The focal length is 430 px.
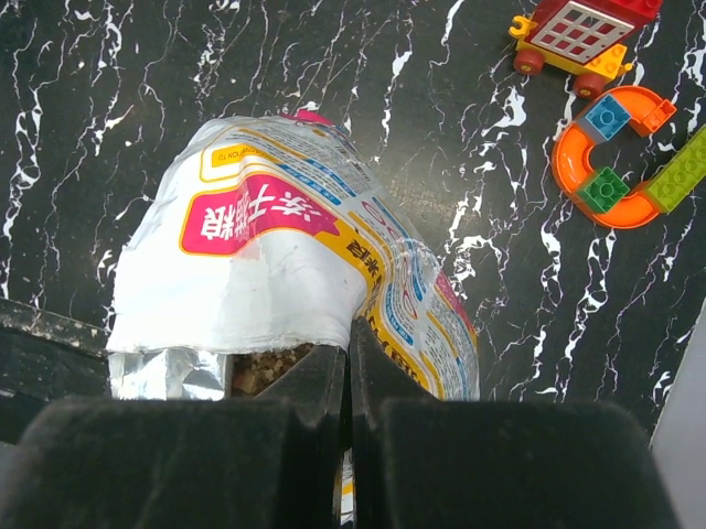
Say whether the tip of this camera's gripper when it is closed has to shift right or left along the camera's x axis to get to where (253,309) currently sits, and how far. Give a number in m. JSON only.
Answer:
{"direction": "left", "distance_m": 0.032}

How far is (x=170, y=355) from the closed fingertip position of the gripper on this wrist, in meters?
0.068

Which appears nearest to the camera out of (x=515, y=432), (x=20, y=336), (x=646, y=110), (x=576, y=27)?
(x=515, y=432)

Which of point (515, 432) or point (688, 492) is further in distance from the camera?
point (688, 492)

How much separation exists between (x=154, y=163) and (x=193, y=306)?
341mm

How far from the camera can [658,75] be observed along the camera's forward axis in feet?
1.424

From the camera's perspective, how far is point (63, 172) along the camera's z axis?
443 millimetres

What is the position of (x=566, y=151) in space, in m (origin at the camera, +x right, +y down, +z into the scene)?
(0.213, -0.118, 0.430)

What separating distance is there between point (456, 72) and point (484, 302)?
0.778 feet

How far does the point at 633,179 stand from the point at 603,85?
10.1cm

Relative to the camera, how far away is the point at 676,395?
0.460 m

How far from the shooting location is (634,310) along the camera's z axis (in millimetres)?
454

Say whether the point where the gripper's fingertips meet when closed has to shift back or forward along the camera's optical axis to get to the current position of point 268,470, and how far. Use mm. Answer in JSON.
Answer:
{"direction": "back", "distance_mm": 118}

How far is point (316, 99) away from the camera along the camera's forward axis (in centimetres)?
43.7

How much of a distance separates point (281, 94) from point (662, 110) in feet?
1.242

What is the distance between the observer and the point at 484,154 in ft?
1.447

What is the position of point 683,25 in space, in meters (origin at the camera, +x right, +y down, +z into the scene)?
(0.331, -0.244, 0.430)

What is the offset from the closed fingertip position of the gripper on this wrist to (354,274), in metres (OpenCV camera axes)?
(0.002, -0.018, 0.004)

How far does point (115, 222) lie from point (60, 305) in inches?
4.28

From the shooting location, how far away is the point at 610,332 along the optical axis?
1.498ft

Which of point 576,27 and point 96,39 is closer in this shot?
point 576,27

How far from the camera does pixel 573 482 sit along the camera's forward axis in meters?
0.030

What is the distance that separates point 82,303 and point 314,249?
413mm

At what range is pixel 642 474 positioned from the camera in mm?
30

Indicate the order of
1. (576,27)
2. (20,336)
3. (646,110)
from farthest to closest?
(20,336), (646,110), (576,27)

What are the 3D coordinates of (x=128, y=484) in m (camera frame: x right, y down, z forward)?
(-0.016, 0.015, 0.030)

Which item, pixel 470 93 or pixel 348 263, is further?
pixel 470 93
